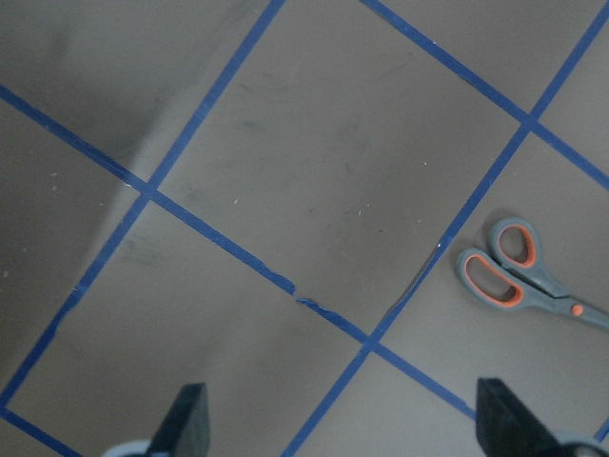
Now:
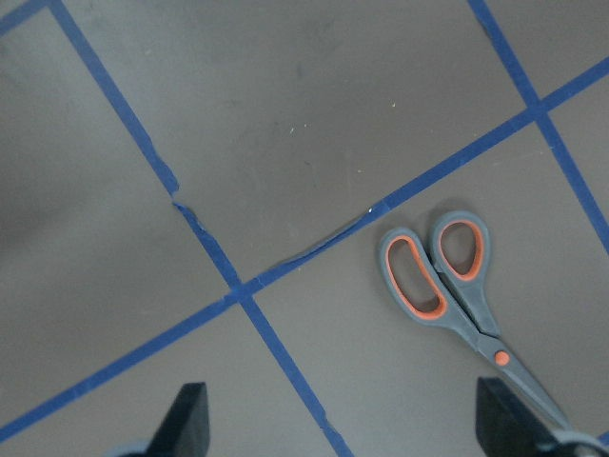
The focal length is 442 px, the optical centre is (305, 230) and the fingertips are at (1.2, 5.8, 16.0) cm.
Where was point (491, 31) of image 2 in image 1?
[473, 81]
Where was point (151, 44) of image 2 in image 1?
[237, 195]
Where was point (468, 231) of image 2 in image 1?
[516, 231]
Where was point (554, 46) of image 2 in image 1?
[522, 72]
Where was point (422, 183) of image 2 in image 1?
[467, 209]
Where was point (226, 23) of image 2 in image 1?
[283, 157]
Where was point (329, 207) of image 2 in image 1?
[409, 255]
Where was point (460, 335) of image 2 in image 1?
[540, 306]
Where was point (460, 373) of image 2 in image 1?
[550, 333]
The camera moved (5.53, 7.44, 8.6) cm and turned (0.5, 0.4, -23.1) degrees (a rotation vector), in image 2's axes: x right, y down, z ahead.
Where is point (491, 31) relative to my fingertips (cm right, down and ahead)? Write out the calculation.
In image 1: (473, 81)
Lens distortion: small
Without the rotation = (473, 81) rotated by (-0.5, -0.4, 23.1) degrees = (513, 162)
Parallax in y = 162 − 31 = 131 px
Pixels from centre = 162 − 230 = -68 px
Depth = (focal length × move down − pixels from centre × move ahead) / parallax = (442 × 7.44 − (-68) × 8.6) / 131 = (3288.48 − (-584.8)) / 131 = 3873.28 / 131 = 29.6 cm
Right of the camera = (x − centre x) × depth / focal length = (491 − 305) × 29.6 / 442 = 12.5 cm
Down from the camera = (y − centre y) × depth / focal length = (31 − 230) × 29.6 / 442 = -13.3 cm
Offset = (right, down, depth) − fingertips = (12.5, -13.3, 29.6) − (1.2, 5.8, 16.0) = (11.3, -19.1, 13.6) cm
Between the fingers? no
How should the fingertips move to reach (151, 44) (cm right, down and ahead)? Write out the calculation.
In image 1: (237, 195)
Lens distortion: small
Without the rotation = (237, 195) rotated by (-0.5, -0.4, 23.1) degrees = (252, 174)
Parallax in y = 174 − 44 = 130 px
Pixels from centre = 174 − 230 = -56 px
Depth = (focal length × move down − pixels from centre × move ahead) / parallax = (442 × 7.44 − (-56) × 8.6) / 130 = (3288.48 − (-481.6)) / 130 = 3770.08 / 130 = 29.0 cm
Right of the camera = (x − centre x) × depth / focal length = (151 − 305) × 29.0 / 442 = -10.1 cm
Down from the camera = (y − centre y) × depth / focal length = (44 − 230) × 29.0 / 442 = -12.2 cm
Offset = (right, down, depth) − fingertips = (-10.1, -12.2, 29.0) − (1.2, 5.8, 16.0) = (-11.3, -18.0, 13.0) cm
Between the fingers? no
